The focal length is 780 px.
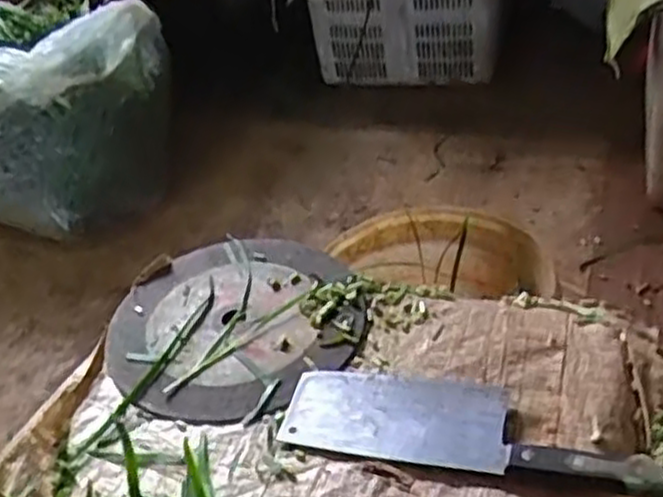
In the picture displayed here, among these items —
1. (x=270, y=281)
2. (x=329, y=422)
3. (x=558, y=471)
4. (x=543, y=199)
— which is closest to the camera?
(x=558, y=471)

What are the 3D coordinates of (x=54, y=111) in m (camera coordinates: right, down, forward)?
(-0.475, -0.234, 1.331)

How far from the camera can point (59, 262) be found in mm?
1354

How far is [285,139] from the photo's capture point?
158.9 cm

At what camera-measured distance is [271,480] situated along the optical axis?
606 mm

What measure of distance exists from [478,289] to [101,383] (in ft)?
1.546

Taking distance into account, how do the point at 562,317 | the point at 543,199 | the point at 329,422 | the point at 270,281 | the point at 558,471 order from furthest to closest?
the point at 543,199 → the point at 270,281 → the point at 562,317 → the point at 329,422 → the point at 558,471

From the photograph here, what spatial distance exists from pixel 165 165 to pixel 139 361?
820 mm

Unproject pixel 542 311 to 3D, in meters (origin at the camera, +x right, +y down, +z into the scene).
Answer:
(0.196, 0.059, 0.734)

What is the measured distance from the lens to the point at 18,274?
133.9cm

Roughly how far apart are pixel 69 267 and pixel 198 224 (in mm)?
251

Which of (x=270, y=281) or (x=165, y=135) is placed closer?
(x=270, y=281)

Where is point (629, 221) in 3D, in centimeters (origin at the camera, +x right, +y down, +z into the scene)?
(47.2, -4.2, 126.7)

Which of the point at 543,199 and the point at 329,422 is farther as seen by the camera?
the point at 543,199

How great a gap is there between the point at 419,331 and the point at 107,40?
0.942m

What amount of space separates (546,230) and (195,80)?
0.749 m

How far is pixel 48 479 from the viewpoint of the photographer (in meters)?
0.618

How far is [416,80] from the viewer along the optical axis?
5.625 feet

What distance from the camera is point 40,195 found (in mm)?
1326

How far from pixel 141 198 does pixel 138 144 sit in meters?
0.100

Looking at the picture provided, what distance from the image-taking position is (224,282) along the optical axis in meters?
0.806

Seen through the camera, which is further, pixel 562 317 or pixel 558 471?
pixel 562 317

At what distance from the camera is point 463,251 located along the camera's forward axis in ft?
3.059
